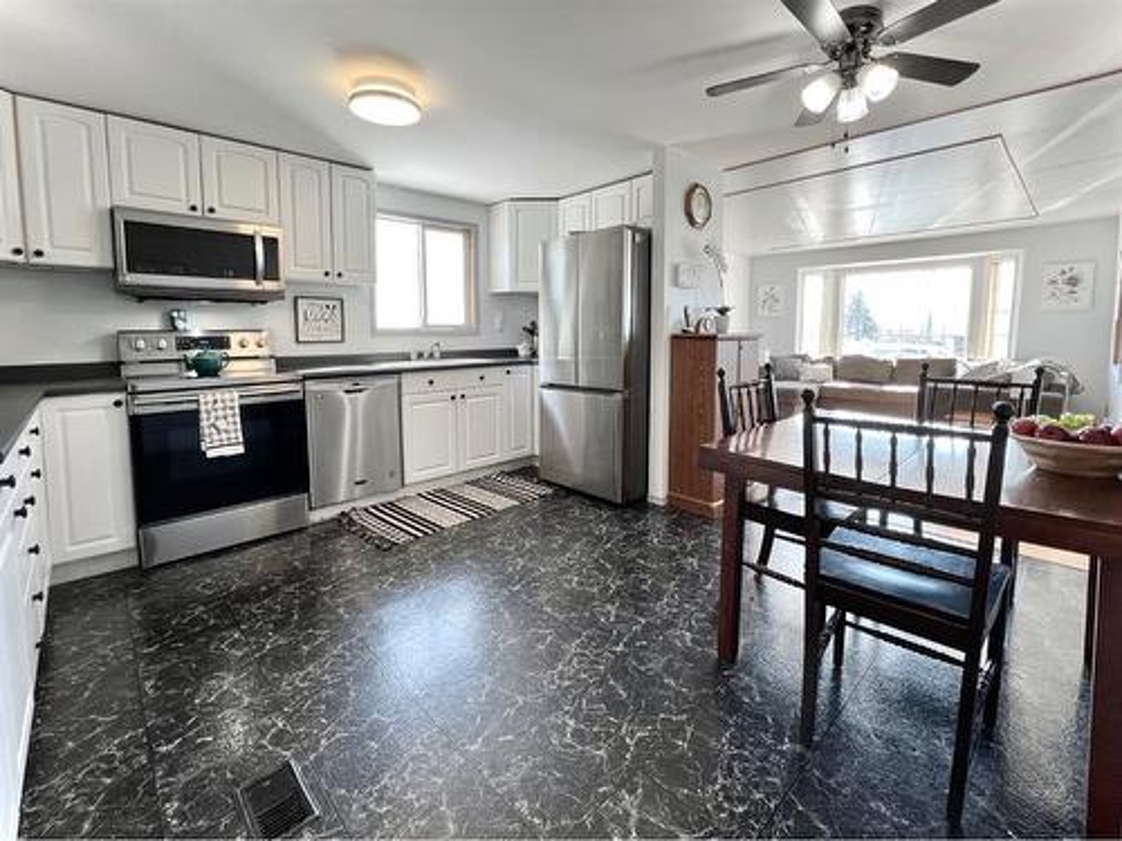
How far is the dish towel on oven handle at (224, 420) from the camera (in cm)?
300.8
